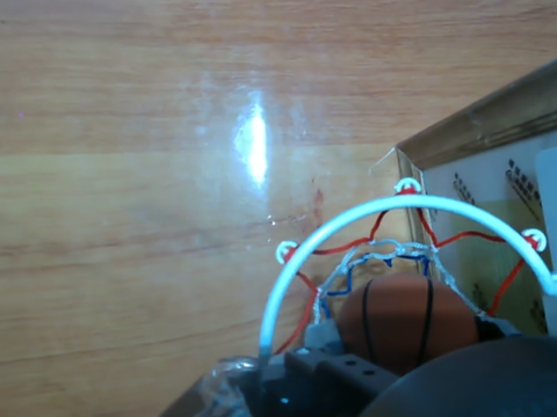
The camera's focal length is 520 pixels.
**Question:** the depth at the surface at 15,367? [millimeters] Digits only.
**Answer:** 490

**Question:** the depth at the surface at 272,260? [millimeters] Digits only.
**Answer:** 486

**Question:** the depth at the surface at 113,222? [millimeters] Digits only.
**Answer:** 490

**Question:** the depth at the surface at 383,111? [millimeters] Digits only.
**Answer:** 483

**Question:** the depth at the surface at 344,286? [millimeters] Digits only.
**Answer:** 481

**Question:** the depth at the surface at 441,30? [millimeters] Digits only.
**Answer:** 482

